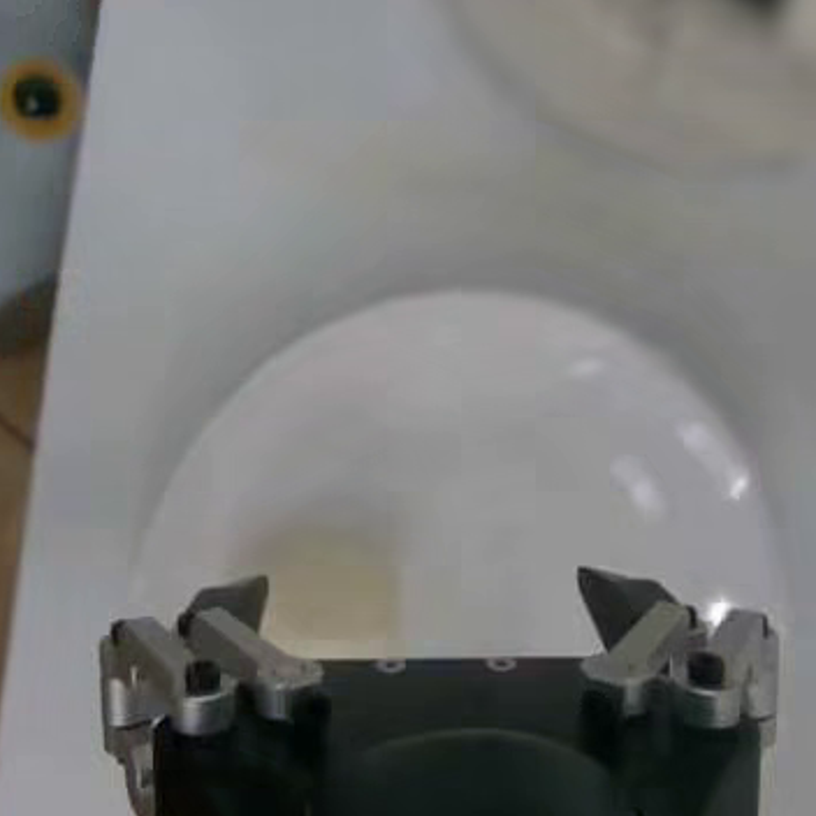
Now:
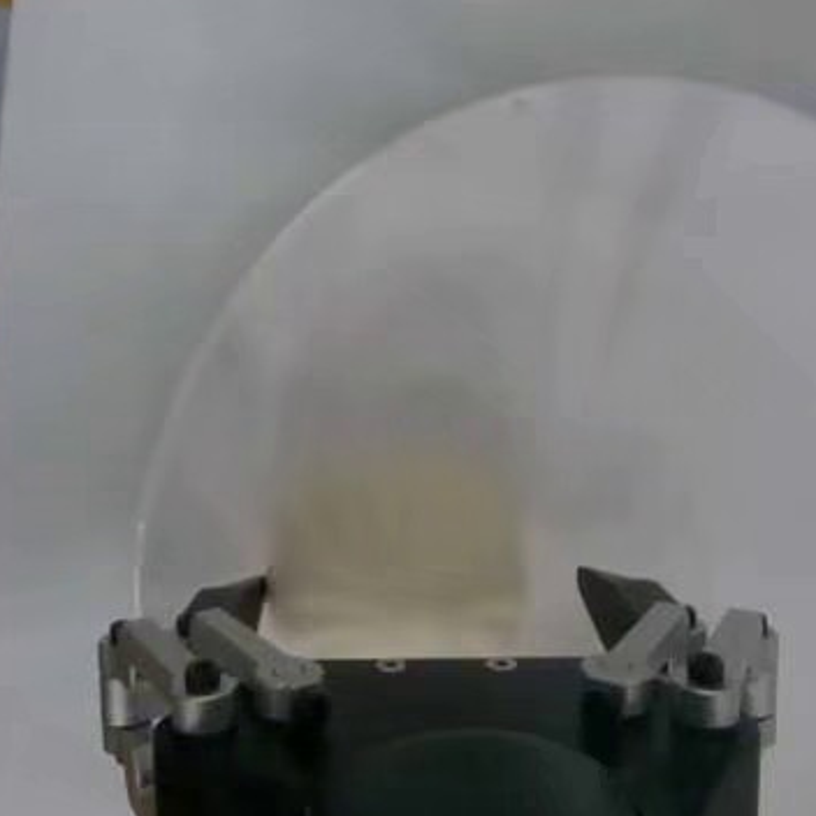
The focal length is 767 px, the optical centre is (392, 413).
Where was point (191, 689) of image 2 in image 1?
on the gripper
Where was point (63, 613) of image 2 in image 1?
[80, 643]
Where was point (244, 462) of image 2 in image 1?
[205, 543]
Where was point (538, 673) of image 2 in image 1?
on the gripper
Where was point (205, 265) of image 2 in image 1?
[184, 410]
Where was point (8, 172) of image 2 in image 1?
[57, 349]
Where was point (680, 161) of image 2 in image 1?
[503, 345]
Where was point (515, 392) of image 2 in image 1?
[393, 497]
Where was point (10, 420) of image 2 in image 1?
[51, 512]
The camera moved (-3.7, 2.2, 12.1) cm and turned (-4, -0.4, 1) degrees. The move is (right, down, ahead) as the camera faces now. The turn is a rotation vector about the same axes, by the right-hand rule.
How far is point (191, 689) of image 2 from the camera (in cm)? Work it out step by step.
Match in image 1: it moves with the camera, so can't triangulate
Depth by eye ≈ 14.8 cm
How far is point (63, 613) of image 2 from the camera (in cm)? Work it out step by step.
Match in image 1: (80, 643)
Lens distortion: small
Corrected for the turn = (80, 643) rotated by (4, 0.4, -1) degrees = (95, 590)
Shift in x = 95 − 63 = 32 px
Pixels from centre = 95 − 392 = -297 px
Depth = (focal length × move right − pixels from centre × move ahead) ÷ shift = (767 × (-3.7) − (-297) × 12.1) ÷ 32 = (-2837.9 − (-3593.7)) ÷ 32 = 755.8 ÷ 32 = 23.6 cm
